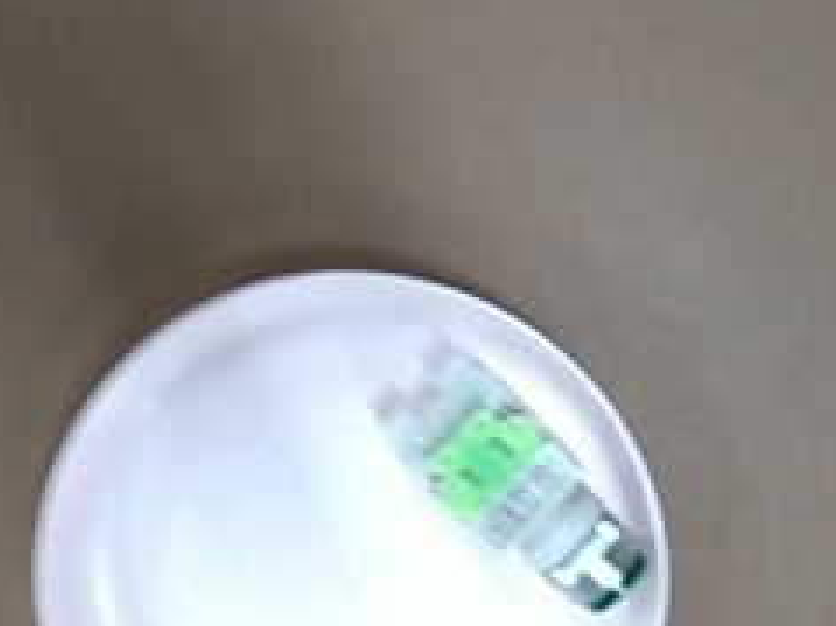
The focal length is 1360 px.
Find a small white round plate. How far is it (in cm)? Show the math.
Position in the image: (250, 561)
Endpoints: (35, 560), (654, 489)
Apparent span = √((654 − 35)² + (560 − 489)²) = 623 px
Actual span ≈ 18.2 cm
Depth = focal length × actual span / apparent span = 1360 × 18.2 / 623 = 39.7 cm
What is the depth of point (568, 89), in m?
0.398
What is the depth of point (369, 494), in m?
0.409
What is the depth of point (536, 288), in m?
0.405
